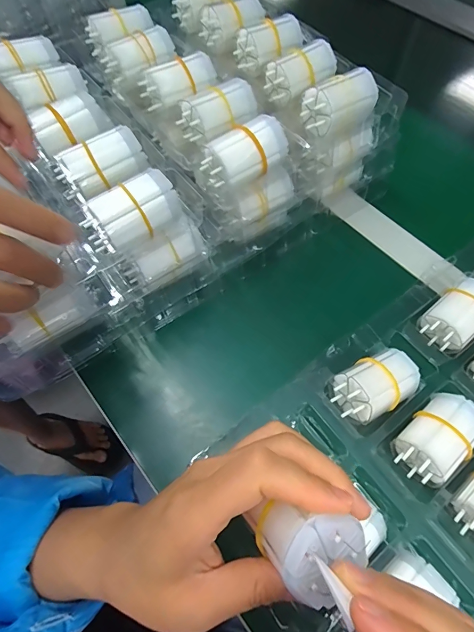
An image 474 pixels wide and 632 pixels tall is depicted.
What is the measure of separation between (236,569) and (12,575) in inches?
5.01

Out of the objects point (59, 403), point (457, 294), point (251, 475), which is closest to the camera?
point (251, 475)

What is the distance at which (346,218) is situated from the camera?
0.376 m

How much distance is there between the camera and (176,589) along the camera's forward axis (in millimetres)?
160

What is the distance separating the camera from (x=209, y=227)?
0.298 metres

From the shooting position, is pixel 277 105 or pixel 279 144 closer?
pixel 279 144

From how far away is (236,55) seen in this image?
34.1cm

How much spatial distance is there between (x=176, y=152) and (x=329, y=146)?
136 millimetres

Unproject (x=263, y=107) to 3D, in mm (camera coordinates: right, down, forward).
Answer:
(25, -194, 337)

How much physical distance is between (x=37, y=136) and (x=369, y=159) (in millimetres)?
295

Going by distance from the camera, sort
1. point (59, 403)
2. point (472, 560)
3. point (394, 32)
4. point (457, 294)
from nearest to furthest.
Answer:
point (472, 560)
point (457, 294)
point (59, 403)
point (394, 32)

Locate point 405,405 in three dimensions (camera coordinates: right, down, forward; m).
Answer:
(0.123, 0.066, 0.264)

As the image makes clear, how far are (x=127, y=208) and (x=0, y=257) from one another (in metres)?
0.086

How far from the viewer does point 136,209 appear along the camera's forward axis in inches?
9.15

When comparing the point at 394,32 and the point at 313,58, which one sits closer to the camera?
the point at 313,58

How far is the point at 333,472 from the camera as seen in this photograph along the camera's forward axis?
0.172 metres

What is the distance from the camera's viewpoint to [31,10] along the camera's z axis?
39.2 cm

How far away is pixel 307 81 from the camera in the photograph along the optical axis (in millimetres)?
310

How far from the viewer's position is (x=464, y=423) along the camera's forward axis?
0.247 m

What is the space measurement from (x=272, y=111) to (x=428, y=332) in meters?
0.244

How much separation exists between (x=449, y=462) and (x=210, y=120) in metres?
0.300

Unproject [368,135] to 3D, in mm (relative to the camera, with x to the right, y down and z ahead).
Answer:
(114, -157, 314)

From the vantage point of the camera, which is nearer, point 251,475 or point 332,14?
point 251,475
